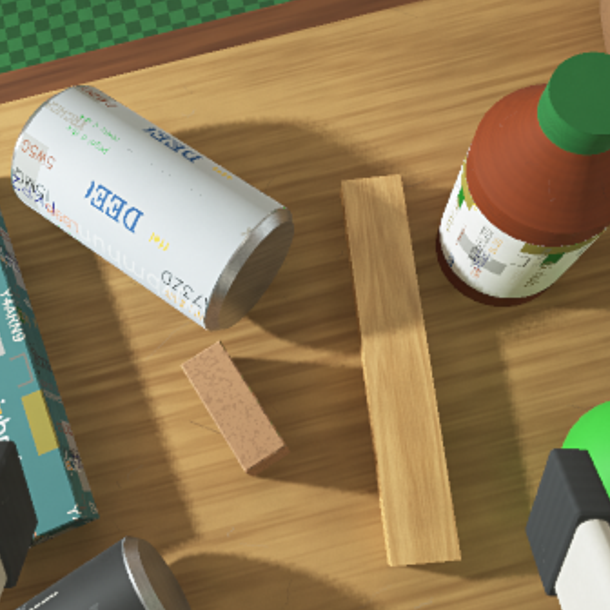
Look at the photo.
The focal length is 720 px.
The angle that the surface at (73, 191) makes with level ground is 38 deg.
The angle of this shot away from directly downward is 16 deg.
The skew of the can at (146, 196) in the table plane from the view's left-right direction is 35 deg.
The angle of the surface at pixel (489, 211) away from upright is 1 deg.
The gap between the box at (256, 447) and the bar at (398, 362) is 38 millimetres.
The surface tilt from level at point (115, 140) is 15 deg.
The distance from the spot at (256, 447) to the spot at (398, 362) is 76 millimetres.
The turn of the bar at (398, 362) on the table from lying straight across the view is 84 deg.
